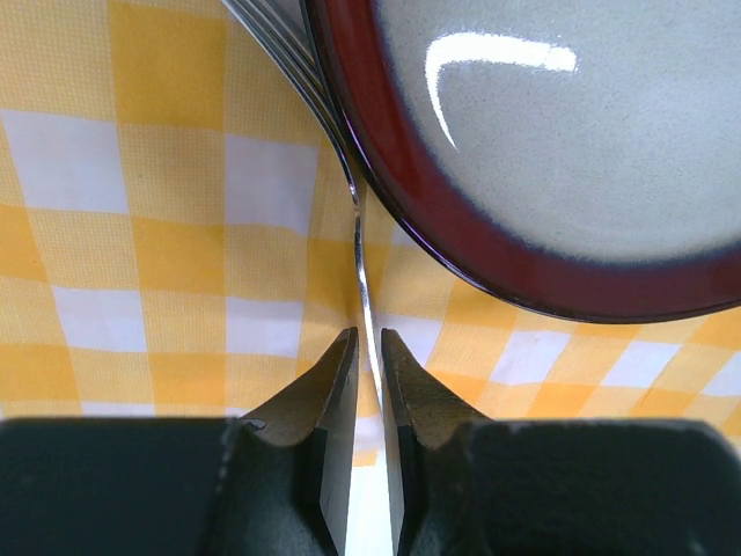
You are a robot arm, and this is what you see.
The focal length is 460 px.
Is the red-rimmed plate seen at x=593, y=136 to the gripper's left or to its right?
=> Right.
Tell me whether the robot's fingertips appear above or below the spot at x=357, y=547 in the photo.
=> Above.
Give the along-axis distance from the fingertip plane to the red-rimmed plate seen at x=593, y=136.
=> Approximately 24 millimetres.
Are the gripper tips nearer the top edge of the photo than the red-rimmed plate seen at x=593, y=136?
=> No.
